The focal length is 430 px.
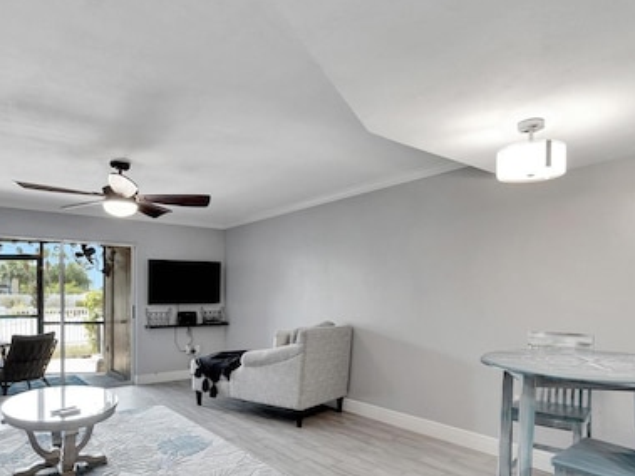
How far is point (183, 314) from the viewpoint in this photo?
668cm

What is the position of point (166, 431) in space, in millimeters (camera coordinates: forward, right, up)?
(3984, -1432, -1871)

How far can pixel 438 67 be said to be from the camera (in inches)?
75.3

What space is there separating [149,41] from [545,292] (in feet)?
10.0

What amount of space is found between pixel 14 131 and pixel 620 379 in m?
3.98

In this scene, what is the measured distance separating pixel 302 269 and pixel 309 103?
3138mm

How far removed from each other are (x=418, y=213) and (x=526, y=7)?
2780 mm

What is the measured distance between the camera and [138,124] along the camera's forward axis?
10.2ft

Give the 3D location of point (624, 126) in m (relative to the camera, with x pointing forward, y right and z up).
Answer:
(2.45, 1.75, 0.62)

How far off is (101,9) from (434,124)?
5.56 ft

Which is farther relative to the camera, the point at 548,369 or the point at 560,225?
the point at 560,225

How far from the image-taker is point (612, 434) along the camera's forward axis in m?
2.72

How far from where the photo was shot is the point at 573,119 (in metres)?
2.38

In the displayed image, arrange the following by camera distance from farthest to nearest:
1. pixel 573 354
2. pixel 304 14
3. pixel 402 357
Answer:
pixel 402 357, pixel 573 354, pixel 304 14

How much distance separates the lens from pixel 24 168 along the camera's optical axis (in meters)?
4.16

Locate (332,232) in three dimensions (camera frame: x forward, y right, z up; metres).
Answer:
(5.19, 0.20, 0.04)

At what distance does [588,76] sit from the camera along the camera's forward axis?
1944 mm

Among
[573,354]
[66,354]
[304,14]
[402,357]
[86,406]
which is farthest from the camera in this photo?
[66,354]

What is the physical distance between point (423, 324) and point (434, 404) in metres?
0.75

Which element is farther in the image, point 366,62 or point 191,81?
point 191,81

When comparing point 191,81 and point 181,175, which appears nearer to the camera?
point 191,81

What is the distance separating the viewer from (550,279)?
3.19m

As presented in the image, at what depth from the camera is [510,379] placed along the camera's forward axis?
2487 mm
